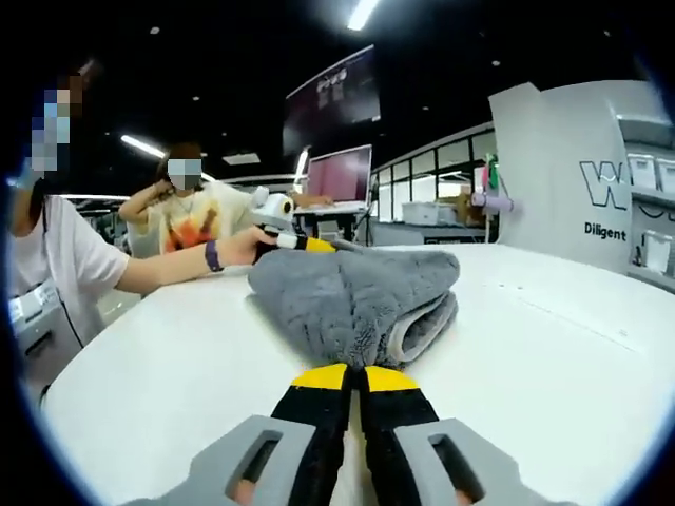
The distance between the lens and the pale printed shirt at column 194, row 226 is 0.796 meters.
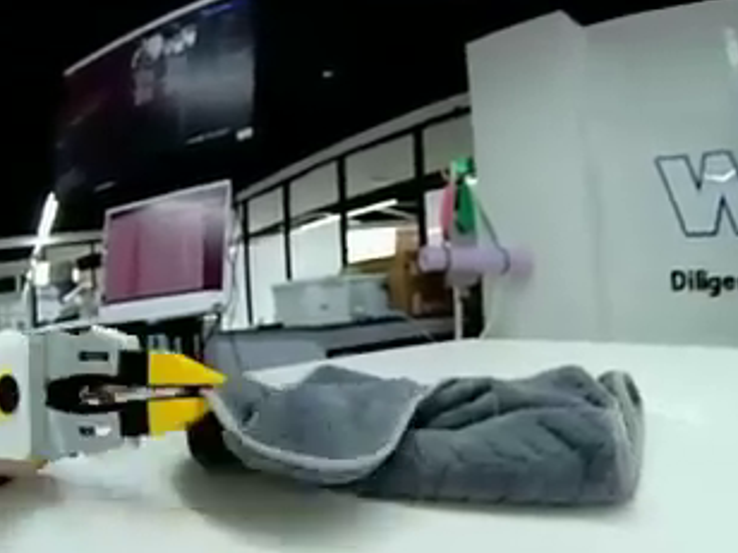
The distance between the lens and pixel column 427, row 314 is 3.040 meters.
